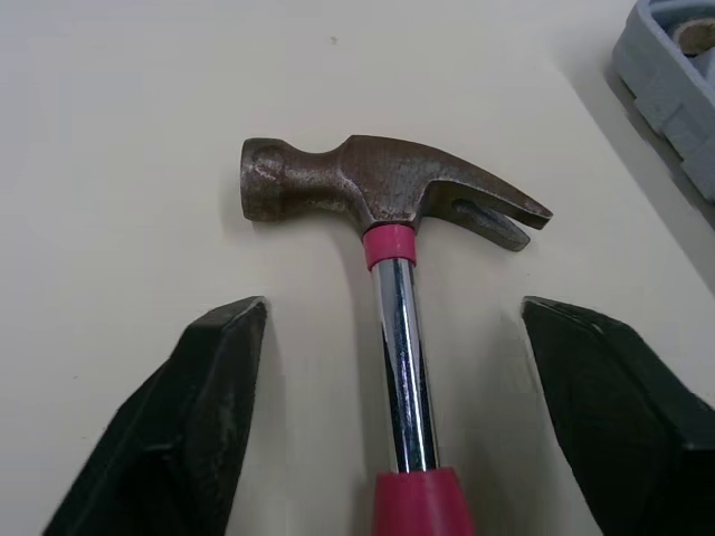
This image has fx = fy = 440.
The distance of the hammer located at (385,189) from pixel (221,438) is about 64 mm.
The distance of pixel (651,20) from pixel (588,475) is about 127 mm.
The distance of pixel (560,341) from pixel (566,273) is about 33 mm.
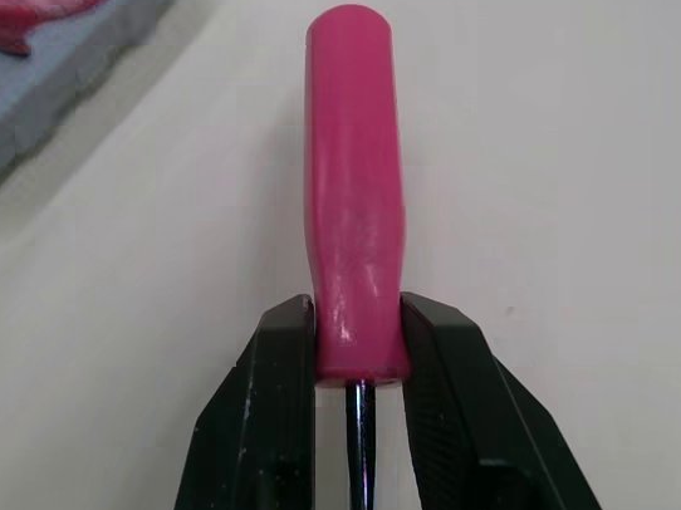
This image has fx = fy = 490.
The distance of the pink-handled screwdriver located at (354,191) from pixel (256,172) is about 61 mm.
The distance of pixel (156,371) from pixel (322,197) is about 64 mm.
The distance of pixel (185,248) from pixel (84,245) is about 27 mm.
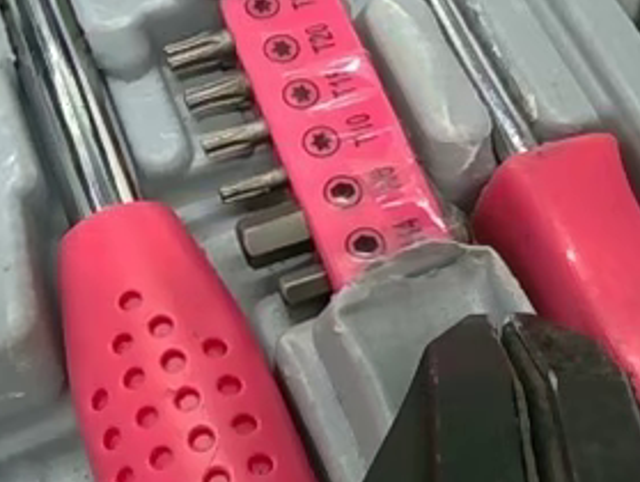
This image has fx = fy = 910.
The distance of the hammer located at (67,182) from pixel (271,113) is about 27 mm.
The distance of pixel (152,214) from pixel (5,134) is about 22 mm.
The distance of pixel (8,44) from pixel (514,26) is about 67 mm.
